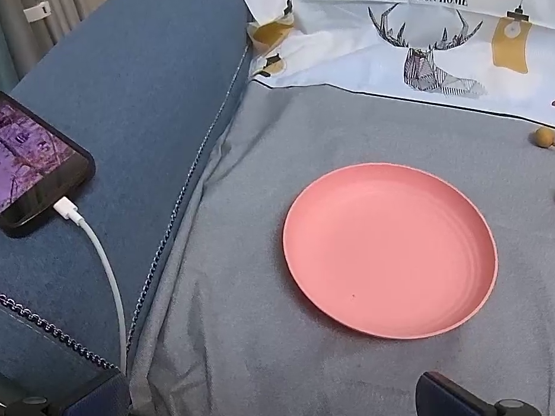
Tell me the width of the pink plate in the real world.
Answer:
7.9 inches.
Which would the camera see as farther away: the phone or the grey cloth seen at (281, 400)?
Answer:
The grey cloth.
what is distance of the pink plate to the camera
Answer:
16.1 inches.
